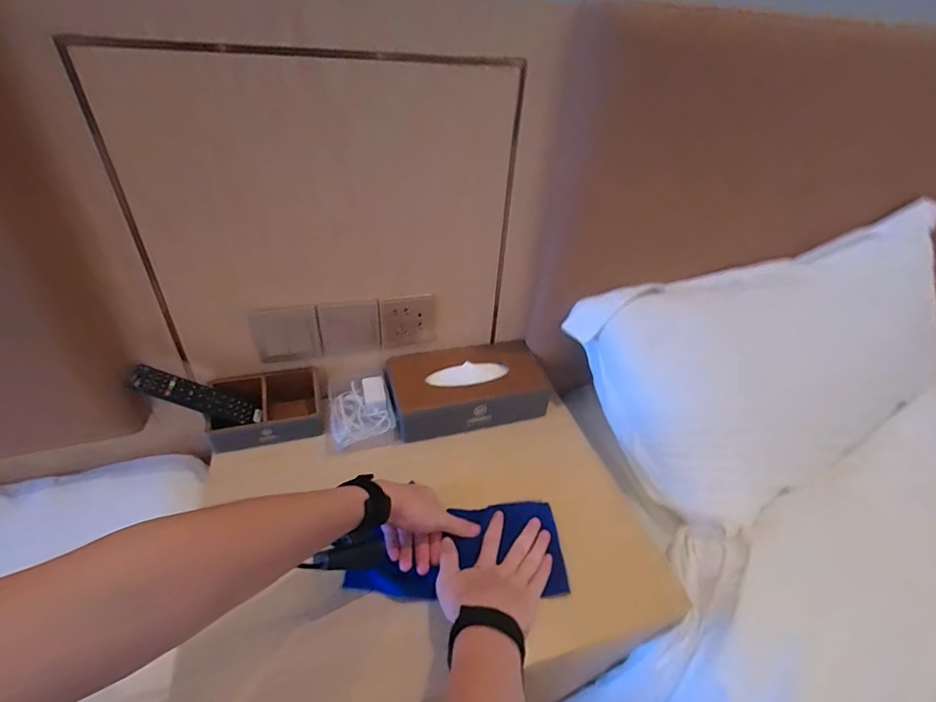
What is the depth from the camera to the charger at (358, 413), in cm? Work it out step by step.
Edges: (351, 379), (367, 444)
True span parallel to the image plane ≈ 10.3 cm
Span in pixels = √((367 - 351)² + (444 - 379)²) = 67 px
Focal length ≈ 450 px
Distance from the camera = focal length × true span / span in pixels = 450 × 10.3 / 67 = 69.2 cm
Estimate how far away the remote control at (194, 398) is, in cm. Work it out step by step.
Edges: (129, 375), (260, 421)
True span parallel to the image plane ≈ 19.3 cm
Span in pixels = √((260 - 129)² + (421 - 375)²) = 139 px
Distance from the camera = focal length × true span / span in pixels = 450 × 19.3 / 139 = 62.5 cm
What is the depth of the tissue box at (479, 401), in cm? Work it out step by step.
Edges: (391, 402), (545, 373)
True span parallel to the image plane ≈ 25.5 cm
Span in pixels = √((545 - 391)² + (402 - 373)²) = 157 px
Distance from the camera = focal length × true span / span in pixels = 450 × 25.5 / 157 = 73.1 cm
